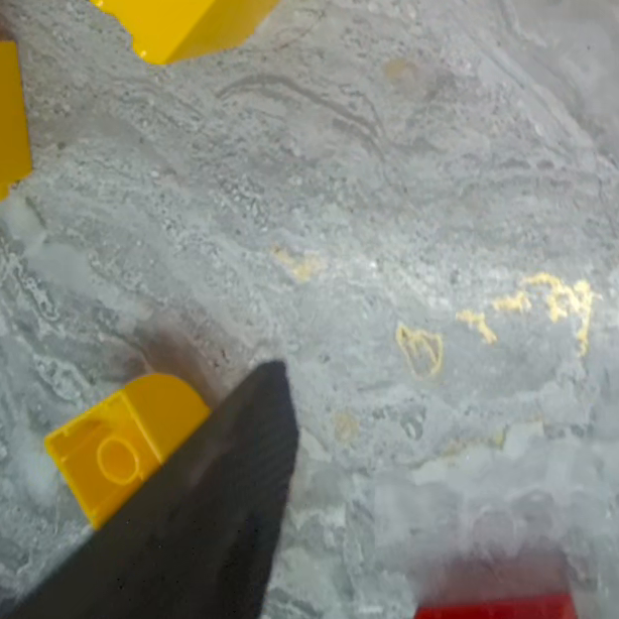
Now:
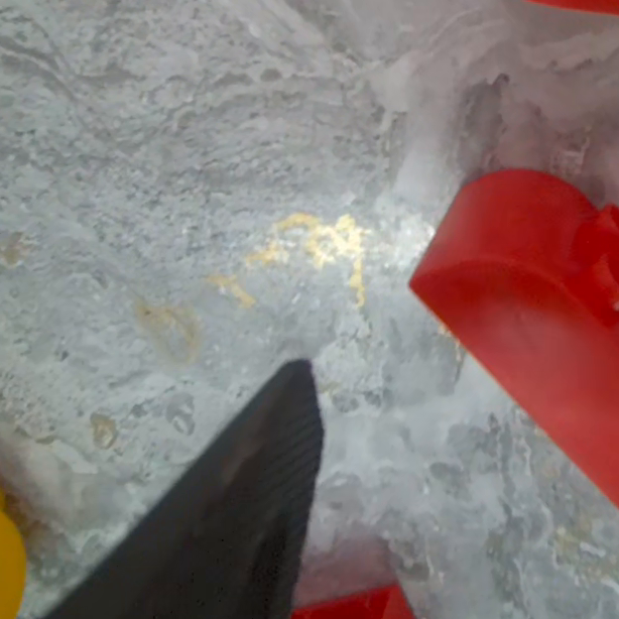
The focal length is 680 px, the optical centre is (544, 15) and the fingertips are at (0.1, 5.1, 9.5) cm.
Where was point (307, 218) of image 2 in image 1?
[552, 278]
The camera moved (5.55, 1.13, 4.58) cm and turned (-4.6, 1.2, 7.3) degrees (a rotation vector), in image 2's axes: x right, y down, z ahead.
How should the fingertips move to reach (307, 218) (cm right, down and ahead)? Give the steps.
Same point in image 1: (552, 278)
Lens distortion: small
Corrected for the turn = (552, 278) rotated by (4.6, -1.2, -7.3) degrees = (567, 215)
Shift in x = 567 - 307 = 260 px
Pixels from centre = 567 - 544 = 23 px
Depth = (focal length * move right - pixels from centre * move ahead) / shift = (680 * 5.55 - 23 * 4.58) / 260 = (3774 - 105.34) / 260 = 3668.66 / 260 = 14.1 cm
Right of the camera ≈ -4.9 cm
Down from the camera ≈ 3.9 cm
Offset = (right, down, depth) - fingertips = (-4.9, 3.9, 14.1) - (0.1, 5.1, 9.5) = (-5.0, -1.2, 4.6) cm
Would the fingertips close on that exact spot? no
